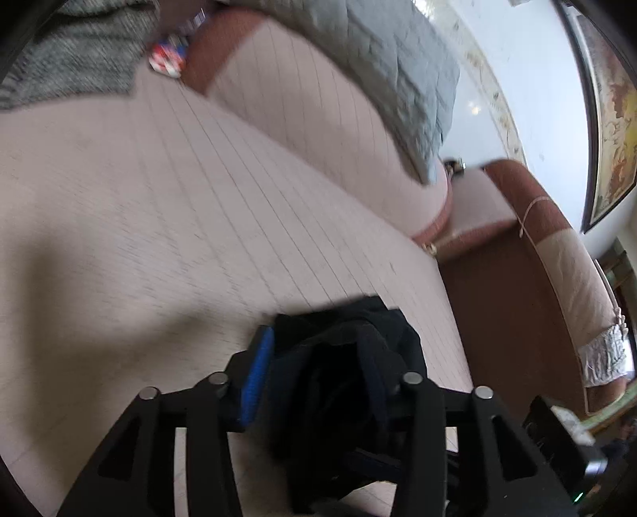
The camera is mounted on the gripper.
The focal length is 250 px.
Prompt: Estimate how far from the lens the surface at column 298, row 350 is. [cm]
Response: 15.9cm

Prompt: Estimate how far from the lens the surface at column 410, row 156 is. [cm]
Response: 46.8cm

Prompt: Estimate how far from the lens the surface at column 196, row 260 is. [cm]
Response: 17.8cm

Prompt: Estimate how far from the lens the surface at column 366, row 249 is. [cm]
Response: 40.3cm

Prompt: Estimate how far from the lens the surface at column 462, row 449 is. [cm]
Response: 5.3cm

